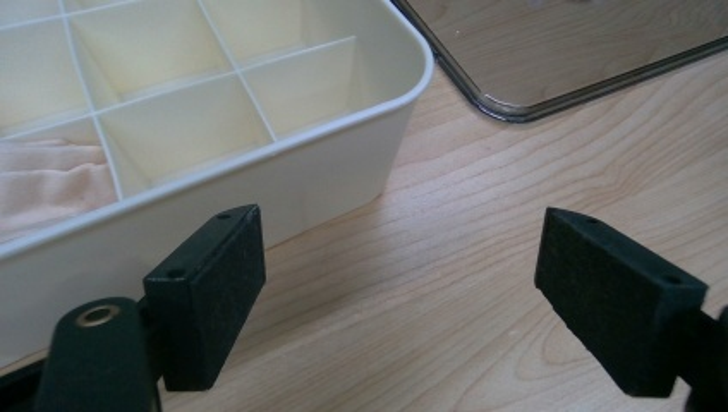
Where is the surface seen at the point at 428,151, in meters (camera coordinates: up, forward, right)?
(0.031, 0.209, 0.036)

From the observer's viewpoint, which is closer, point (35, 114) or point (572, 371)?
point (572, 371)

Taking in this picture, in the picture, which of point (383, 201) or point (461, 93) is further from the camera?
point (461, 93)

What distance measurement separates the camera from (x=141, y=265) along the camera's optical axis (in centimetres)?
11.4

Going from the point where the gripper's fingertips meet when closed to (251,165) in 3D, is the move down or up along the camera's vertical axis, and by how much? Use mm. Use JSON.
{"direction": "up", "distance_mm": 19}

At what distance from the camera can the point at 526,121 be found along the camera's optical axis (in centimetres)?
22.5

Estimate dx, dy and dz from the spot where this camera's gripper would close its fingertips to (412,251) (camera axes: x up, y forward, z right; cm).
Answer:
(-1.4, 6.7, 1.4)

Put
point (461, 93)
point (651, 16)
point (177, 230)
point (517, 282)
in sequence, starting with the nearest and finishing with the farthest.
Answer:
1. point (177, 230)
2. point (517, 282)
3. point (461, 93)
4. point (651, 16)

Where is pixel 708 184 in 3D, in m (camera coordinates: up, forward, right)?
(0.013, 0.214, 0.199)

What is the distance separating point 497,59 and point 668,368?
22.8 cm

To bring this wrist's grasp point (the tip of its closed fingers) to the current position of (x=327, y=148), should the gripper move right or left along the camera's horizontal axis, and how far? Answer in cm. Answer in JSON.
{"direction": "left", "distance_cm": 2.2}

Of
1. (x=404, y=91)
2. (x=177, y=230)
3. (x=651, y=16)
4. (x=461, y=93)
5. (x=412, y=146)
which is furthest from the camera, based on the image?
(x=651, y=16)

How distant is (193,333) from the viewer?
0.211 feet

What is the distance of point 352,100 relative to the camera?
0.20 m

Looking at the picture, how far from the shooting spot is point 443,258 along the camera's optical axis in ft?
0.59

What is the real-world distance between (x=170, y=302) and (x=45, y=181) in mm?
110

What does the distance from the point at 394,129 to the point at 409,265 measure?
7.1 cm

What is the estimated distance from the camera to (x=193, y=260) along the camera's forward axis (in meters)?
0.07

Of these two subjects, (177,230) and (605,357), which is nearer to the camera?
(605,357)

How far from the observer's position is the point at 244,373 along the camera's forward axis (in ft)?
0.49

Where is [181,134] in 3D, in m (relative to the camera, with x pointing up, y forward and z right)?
(0.033, 0.170, -0.084)

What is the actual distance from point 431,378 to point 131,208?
0.13 meters

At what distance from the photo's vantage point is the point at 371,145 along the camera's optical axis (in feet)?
0.45

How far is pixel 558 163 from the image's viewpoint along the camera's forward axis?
0.696 feet

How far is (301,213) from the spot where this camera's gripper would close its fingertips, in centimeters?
5.8

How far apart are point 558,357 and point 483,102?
14.7cm
